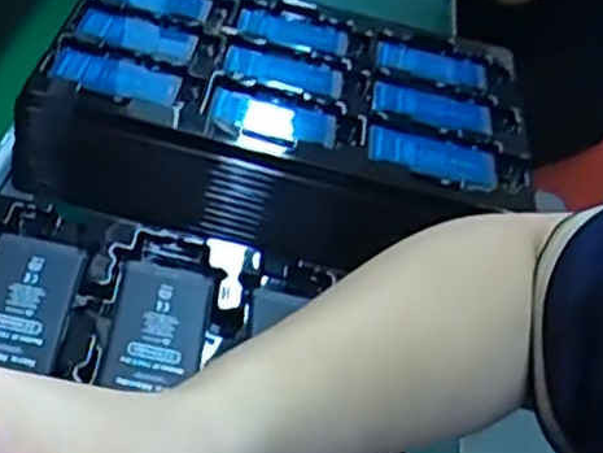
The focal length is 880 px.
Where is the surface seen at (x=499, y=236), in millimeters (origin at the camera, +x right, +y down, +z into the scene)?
(81, 5, 387)

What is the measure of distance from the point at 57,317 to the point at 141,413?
157 mm

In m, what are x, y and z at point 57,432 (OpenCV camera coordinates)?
(-0.062, 0.053, 0.215)

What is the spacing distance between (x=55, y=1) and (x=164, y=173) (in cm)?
61.4

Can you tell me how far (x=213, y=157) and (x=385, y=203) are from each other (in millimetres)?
111

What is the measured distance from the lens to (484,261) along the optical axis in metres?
0.365

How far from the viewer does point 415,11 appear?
108.5 centimetres

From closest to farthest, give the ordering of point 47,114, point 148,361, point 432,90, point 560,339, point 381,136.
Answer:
point 560,339
point 148,361
point 47,114
point 381,136
point 432,90

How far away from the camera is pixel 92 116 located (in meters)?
0.550

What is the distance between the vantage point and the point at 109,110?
0.554 meters

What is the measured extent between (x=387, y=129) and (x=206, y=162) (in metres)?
0.129

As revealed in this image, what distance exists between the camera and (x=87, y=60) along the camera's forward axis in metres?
0.599

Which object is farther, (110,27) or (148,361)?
(110,27)

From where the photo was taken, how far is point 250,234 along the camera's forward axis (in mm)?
583

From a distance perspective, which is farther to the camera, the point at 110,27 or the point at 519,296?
the point at 110,27

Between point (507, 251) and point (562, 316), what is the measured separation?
0.045 meters

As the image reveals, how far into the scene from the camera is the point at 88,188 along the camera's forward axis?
57.4cm

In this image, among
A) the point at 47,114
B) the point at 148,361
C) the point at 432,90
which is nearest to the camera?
the point at 148,361

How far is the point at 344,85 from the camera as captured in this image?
65.7 cm

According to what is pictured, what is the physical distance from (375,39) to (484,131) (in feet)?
0.416

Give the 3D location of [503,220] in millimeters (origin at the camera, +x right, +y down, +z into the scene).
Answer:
(86, -2, 404)

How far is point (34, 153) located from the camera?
1.851 ft
